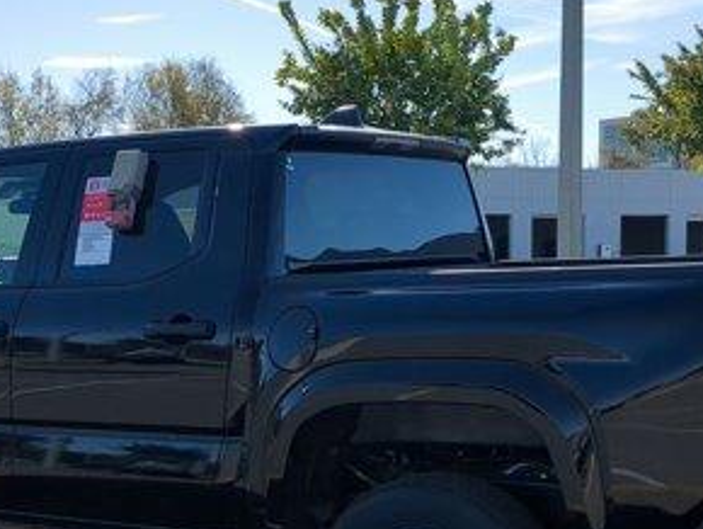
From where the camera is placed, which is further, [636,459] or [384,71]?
[384,71]

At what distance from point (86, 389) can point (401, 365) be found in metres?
1.30

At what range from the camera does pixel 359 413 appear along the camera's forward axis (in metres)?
4.31

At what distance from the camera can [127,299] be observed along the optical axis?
187 inches

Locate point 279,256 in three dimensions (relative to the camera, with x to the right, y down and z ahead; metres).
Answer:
(-0.24, -0.03, 4.61)

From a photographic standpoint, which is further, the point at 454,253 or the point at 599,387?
the point at 454,253

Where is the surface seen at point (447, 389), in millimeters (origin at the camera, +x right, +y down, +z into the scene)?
(280, 366, 4008)

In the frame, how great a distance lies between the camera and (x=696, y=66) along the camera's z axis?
33498 mm

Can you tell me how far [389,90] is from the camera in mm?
28748

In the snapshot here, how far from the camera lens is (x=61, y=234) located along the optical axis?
16.6 ft

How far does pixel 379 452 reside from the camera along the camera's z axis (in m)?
4.43

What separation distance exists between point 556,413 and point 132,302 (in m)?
1.63

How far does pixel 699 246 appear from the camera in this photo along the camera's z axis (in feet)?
137

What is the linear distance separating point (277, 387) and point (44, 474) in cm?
110

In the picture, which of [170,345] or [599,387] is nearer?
[599,387]

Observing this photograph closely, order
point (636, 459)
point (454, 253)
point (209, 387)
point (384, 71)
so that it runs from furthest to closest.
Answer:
point (384, 71)
point (454, 253)
point (209, 387)
point (636, 459)

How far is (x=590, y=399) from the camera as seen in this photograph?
150 inches

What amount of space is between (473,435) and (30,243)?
195cm

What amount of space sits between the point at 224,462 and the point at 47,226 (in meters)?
1.23

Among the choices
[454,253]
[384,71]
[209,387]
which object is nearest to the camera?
[209,387]

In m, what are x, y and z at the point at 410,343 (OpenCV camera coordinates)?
(0.18, 0.24, 4.08)

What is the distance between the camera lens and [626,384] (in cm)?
377

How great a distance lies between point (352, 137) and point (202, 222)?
2.27ft
